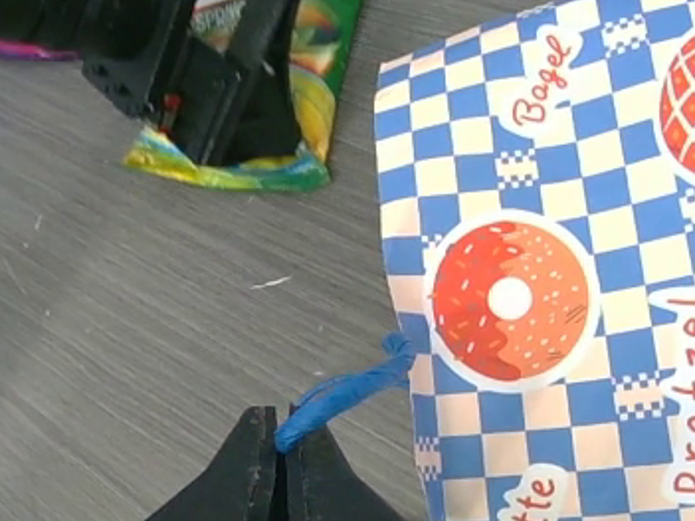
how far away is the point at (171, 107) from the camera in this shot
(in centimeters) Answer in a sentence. The depth of the point at (171, 107) is 37.5 cm.
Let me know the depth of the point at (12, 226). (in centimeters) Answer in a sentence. The range from the camera to the point at (12, 226) is 52.6 cm.
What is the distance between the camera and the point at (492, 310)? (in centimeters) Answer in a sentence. Seen from the camera, the point at (492, 310) lies at a depth of 23.5 cm.
